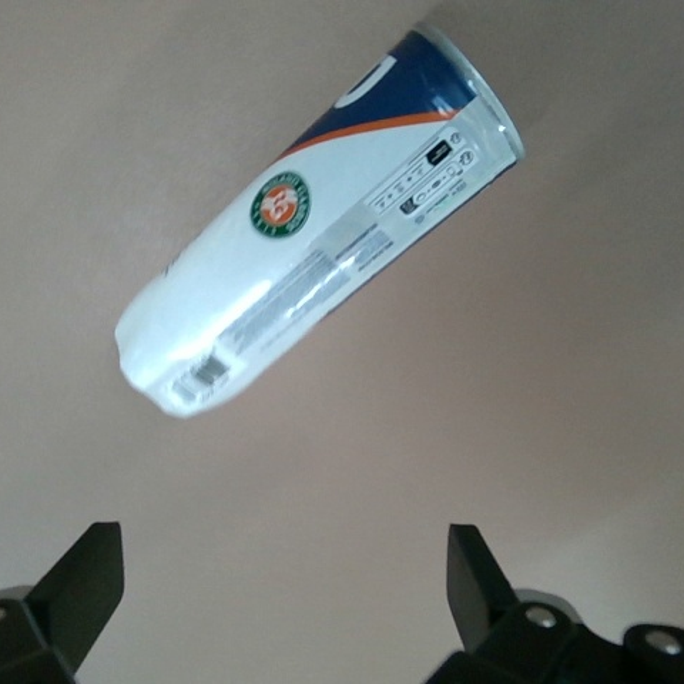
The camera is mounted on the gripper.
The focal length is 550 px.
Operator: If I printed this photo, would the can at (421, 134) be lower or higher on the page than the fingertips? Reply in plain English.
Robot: In the photo, the can at (421, 134) appears higher than the fingertips.
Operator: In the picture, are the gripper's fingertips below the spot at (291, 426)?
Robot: Yep.
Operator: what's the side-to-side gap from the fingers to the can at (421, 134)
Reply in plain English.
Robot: To line the gripper up with the can at (421, 134), it needs to move 0.050 metres to the right.
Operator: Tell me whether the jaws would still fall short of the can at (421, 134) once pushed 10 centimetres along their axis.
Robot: nope
